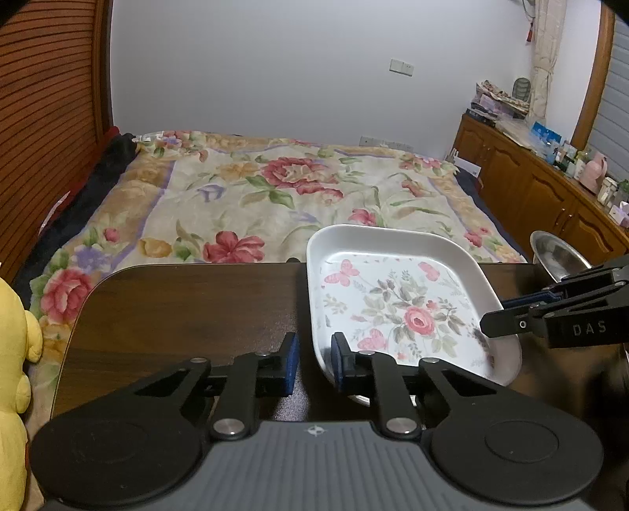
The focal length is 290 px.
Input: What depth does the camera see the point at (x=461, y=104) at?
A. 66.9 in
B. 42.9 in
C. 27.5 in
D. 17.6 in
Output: A. 66.9 in
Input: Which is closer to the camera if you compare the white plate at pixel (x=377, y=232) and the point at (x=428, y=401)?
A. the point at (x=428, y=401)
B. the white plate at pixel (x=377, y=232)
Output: A. the point at (x=428, y=401)
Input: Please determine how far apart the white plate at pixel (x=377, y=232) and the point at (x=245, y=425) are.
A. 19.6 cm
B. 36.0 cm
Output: A. 19.6 cm
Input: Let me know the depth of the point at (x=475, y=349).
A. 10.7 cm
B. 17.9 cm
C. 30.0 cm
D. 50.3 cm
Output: B. 17.9 cm
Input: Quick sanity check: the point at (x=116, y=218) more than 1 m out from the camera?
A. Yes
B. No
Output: B. No
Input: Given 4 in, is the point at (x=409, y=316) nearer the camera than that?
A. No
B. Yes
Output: A. No
